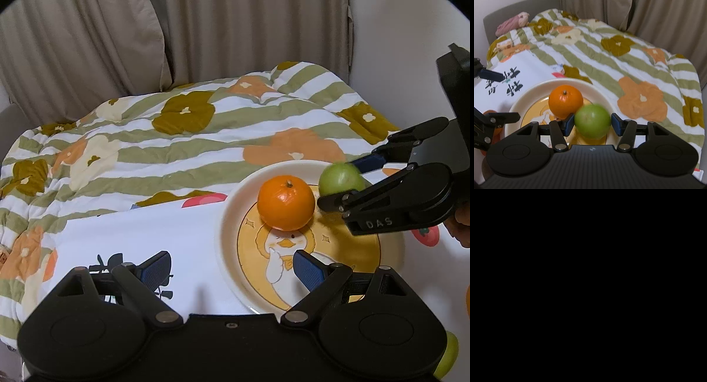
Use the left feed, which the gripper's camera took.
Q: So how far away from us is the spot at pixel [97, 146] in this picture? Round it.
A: 0.74 m
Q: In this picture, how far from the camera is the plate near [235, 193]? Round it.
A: 0.24 m
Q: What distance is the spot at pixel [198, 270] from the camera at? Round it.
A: 0.23 m
